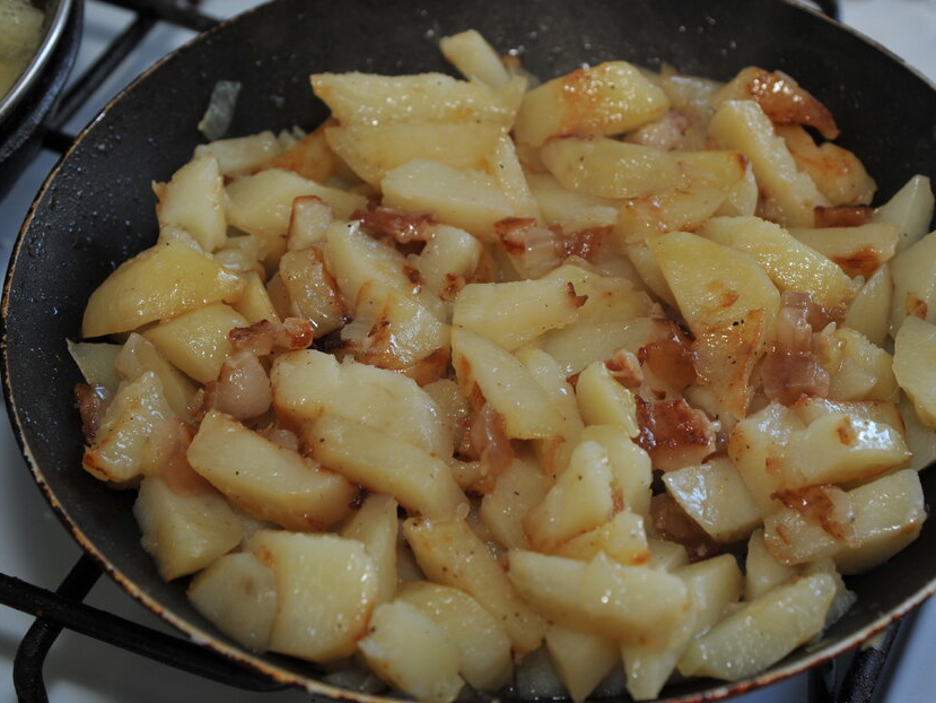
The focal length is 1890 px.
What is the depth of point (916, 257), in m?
0.521
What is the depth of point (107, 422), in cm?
48.4
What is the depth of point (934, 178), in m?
0.541
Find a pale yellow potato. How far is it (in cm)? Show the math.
Pixel: (416, 97)
Endpoints: (315, 92), (518, 103)
Size in the image = sqrt((518 - 315)^2 + (103 - 92)^2) = 203 px
Actual size ≈ 6.0 cm
Distance = focal length * actual size / size in the image = 1890 * 6.0 / 203 = 55.9 cm
